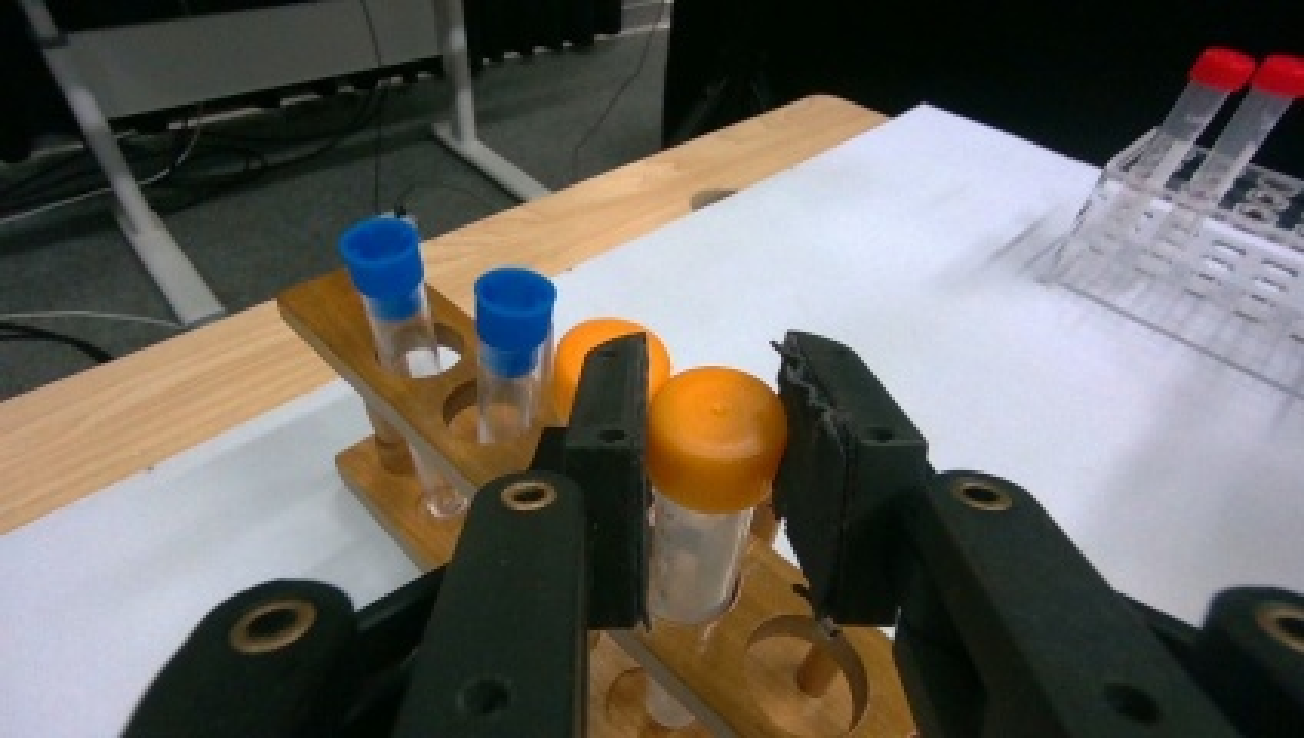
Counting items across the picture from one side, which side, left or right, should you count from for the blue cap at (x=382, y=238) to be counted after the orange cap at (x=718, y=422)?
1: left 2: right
2
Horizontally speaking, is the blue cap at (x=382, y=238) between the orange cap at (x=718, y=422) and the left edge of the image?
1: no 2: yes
2
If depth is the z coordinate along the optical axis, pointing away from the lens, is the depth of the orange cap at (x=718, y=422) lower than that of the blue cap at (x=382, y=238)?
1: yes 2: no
1
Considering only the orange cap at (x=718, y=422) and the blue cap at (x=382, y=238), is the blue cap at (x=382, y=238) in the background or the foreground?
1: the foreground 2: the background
2
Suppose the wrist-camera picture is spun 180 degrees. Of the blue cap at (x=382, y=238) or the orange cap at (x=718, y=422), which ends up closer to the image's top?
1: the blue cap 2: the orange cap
2
